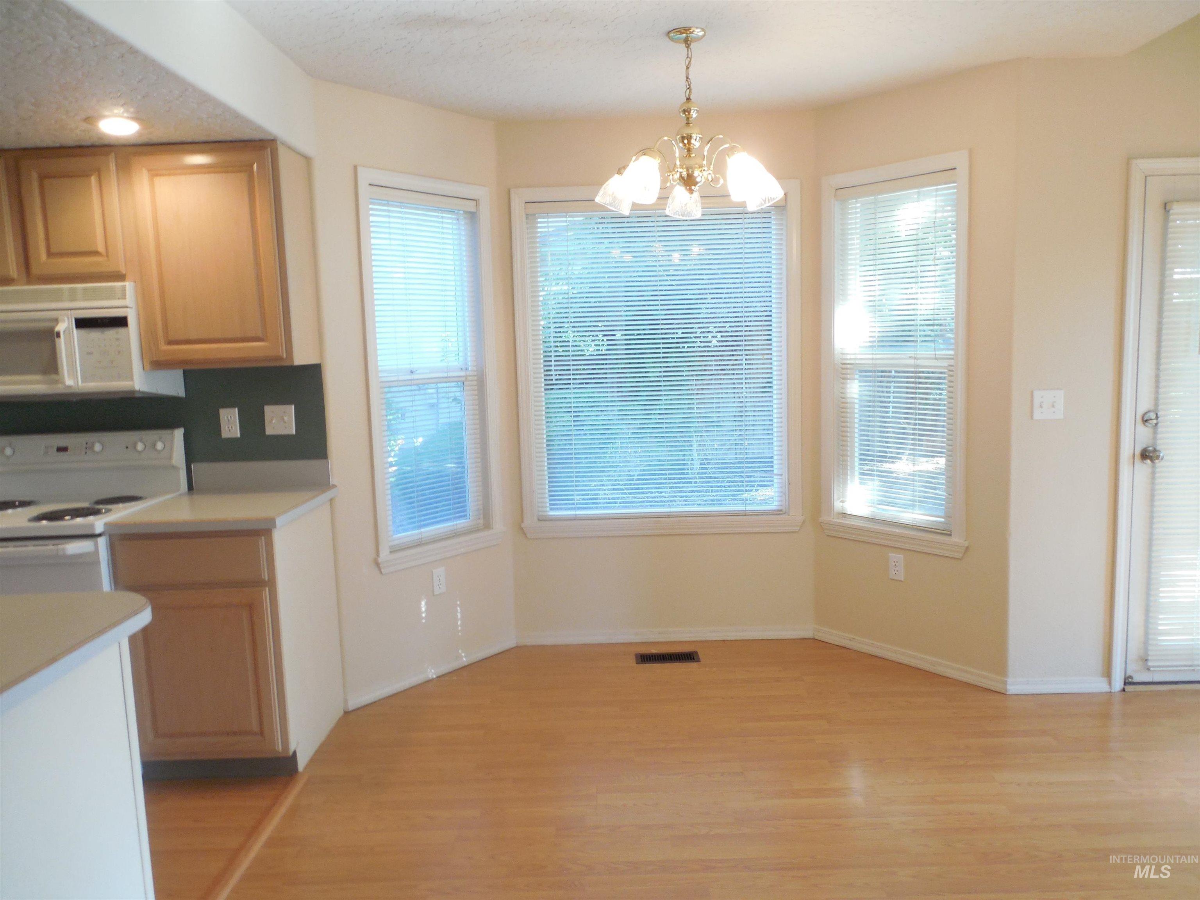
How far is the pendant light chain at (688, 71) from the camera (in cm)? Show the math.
Endpoints: (688, 40), (688, 101)
True size ≈ 20.7 cm
Apparent size = 101 − 40 = 61 px
Focal length ≈ 870 px
Depth = focal length × true size / apparent size = 870 × 20.7 / 61 = 295.2 cm
